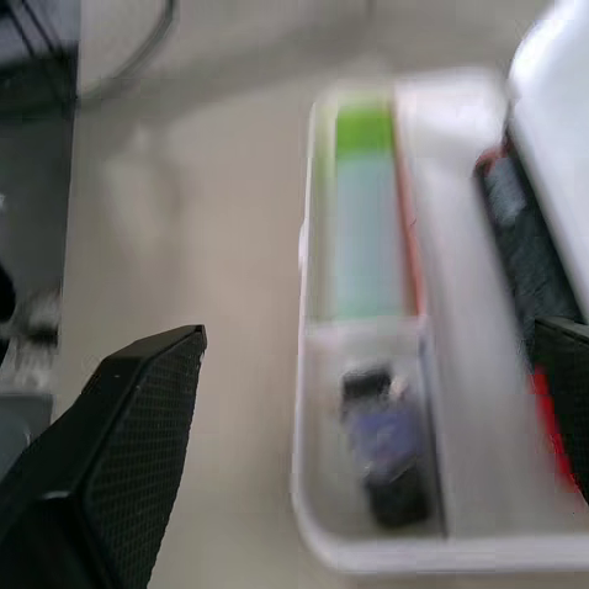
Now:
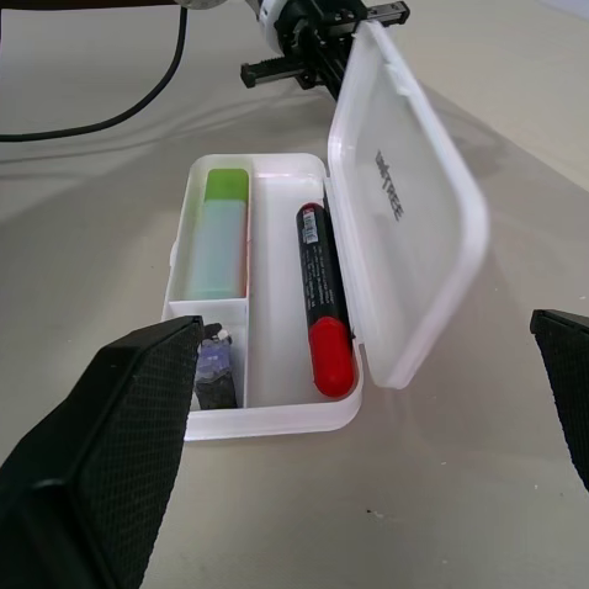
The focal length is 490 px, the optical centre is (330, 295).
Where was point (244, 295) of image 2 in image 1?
[417, 312]
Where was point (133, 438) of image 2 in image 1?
on the gripper
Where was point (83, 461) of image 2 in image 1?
on the gripper
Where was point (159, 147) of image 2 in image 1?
[267, 90]
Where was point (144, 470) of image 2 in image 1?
on the gripper
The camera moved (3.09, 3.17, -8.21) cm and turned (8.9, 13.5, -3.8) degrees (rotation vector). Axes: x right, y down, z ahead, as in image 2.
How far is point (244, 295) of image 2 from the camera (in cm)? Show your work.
In image 1: (417, 312)
Lens distortion: small
Corrected for the turn = (417, 312) rotated by (-8.9, -13.5, 3.8) degrees = (297, 391)
Shift in y = 391 - 295 = 96 px
Pixels from centre = 391 - 295 = 96 px
Depth = (focal length × move down - pixels from centre × move ahead) / shift = (490 × 3.17 - 96 × (-8.21)) / 96 = (1553.3 - (-788.16)) / 96 = 2341.46 / 96 = 24.4 cm
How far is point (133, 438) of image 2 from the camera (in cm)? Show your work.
In image 1: it moves with the camera, so can't triangulate
Estimated depth ≈ 6.8 cm
